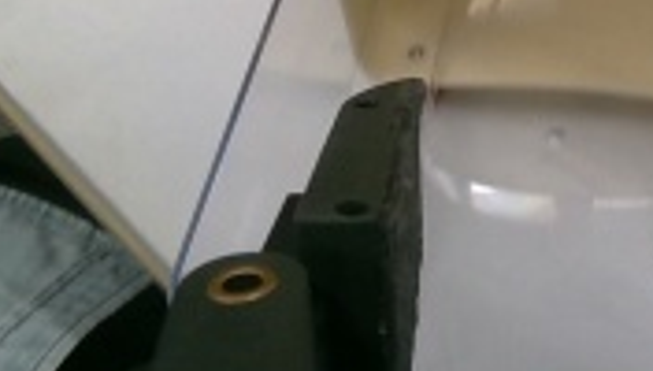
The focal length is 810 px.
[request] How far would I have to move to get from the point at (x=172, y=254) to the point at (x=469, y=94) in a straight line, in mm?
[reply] roughly 98 millimetres
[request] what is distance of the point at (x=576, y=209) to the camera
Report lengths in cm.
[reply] roughly 22 centimetres
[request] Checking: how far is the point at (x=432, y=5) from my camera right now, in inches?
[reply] roughly 11 inches
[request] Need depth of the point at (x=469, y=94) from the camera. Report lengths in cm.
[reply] roughly 25 centimetres
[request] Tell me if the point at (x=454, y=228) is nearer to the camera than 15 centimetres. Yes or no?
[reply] no
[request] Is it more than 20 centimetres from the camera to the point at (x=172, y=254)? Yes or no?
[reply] yes
